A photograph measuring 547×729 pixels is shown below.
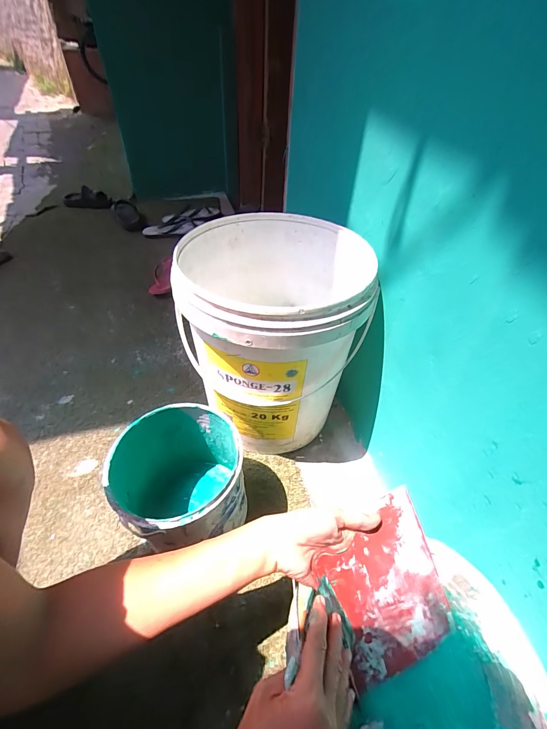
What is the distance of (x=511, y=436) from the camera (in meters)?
0.328

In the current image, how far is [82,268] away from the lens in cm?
123.0

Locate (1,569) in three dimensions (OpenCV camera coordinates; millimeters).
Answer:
(-196, 147, 230)

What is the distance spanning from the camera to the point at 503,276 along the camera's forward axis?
0.307 m

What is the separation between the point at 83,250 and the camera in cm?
130.1

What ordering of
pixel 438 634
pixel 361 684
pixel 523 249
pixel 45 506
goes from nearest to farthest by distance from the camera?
pixel 523 249 → pixel 361 684 → pixel 438 634 → pixel 45 506

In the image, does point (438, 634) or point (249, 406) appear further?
point (249, 406)

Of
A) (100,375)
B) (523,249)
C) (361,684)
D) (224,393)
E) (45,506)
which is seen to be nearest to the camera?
(523,249)

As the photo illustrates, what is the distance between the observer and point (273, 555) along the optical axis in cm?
33.2

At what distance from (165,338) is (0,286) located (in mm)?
701

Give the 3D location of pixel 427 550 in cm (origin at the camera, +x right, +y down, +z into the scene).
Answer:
(18.4, 22.3, 38.4)

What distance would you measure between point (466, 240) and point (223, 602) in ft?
1.922

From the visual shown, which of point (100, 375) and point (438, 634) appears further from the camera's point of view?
point (100, 375)

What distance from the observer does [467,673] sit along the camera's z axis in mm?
357

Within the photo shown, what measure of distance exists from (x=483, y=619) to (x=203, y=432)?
0.443 m

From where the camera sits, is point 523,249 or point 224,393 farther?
point 224,393

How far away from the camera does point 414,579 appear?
0.373 m

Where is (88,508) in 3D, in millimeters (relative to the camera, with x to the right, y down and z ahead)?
(-333, 260, 578)

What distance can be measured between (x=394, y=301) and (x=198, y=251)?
339 mm

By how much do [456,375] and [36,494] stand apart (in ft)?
2.384

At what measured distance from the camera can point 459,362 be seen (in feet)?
1.247

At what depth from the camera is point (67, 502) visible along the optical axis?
58.4 centimetres

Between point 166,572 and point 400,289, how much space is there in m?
0.446
